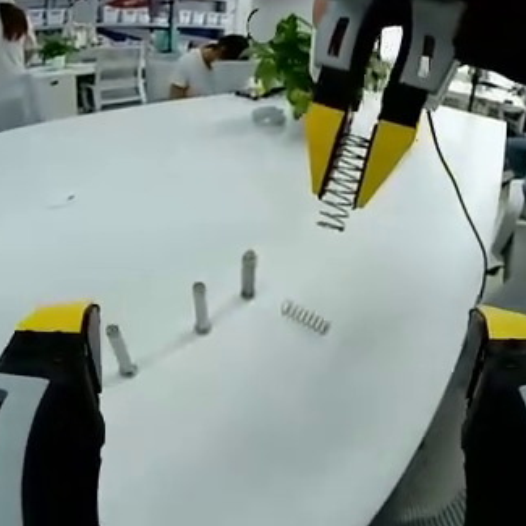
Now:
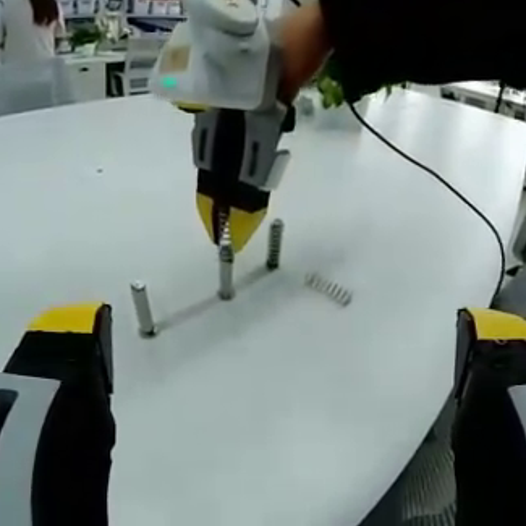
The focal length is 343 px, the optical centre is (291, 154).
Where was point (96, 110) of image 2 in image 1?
[68, 128]
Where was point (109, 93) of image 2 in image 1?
[80, 106]
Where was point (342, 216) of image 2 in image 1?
[317, 236]
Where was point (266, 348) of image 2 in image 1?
[247, 383]
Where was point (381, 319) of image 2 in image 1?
[361, 346]
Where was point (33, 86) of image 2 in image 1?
[2, 105]
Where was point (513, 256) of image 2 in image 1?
[494, 257]
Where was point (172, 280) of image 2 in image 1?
[148, 316]
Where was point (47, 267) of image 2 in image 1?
[24, 306]
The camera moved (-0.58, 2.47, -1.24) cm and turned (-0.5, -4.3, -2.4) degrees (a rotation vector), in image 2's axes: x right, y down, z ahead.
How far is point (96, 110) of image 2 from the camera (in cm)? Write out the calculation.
Same point in image 1: (68, 128)
Lens distortion: too large to triangulate
Depth ≈ 91.2 cm
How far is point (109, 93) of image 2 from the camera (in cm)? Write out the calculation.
Same point in image 1: (80, 106)
Lens distortion: too large to triangulate
Depth ≈ 287.5 cm
